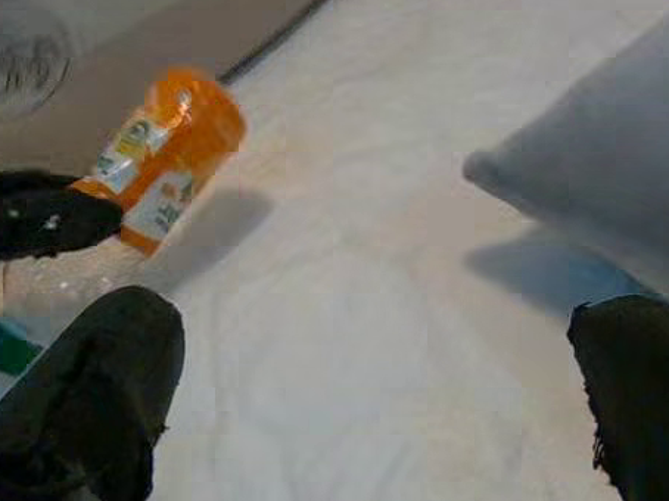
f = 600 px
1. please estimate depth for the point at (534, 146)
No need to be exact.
about 0.23 m
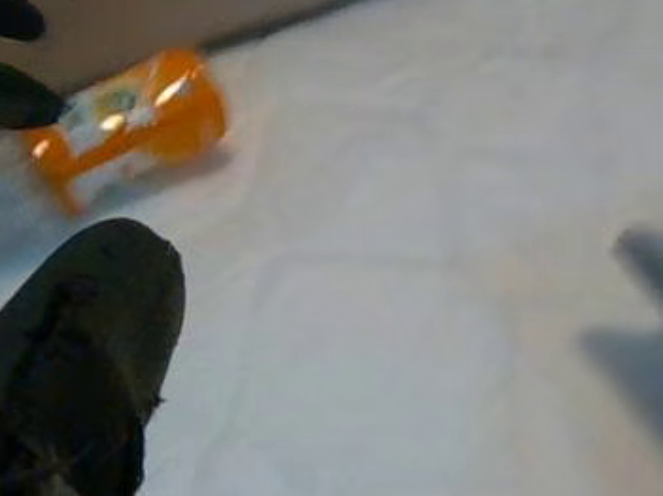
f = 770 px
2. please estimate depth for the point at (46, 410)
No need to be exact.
about 0.07 m
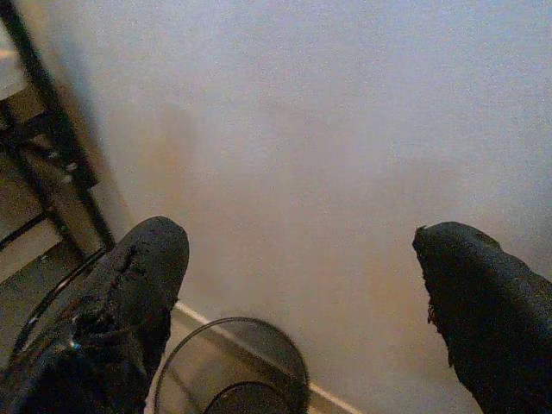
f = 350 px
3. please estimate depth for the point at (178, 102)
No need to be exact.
about 0.43 m
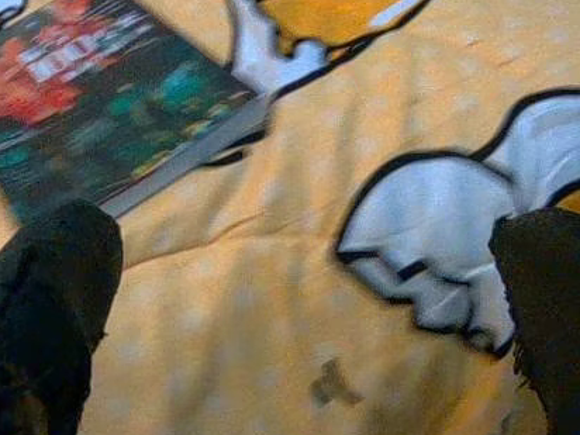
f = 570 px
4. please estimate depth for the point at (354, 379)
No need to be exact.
about 0.27 m
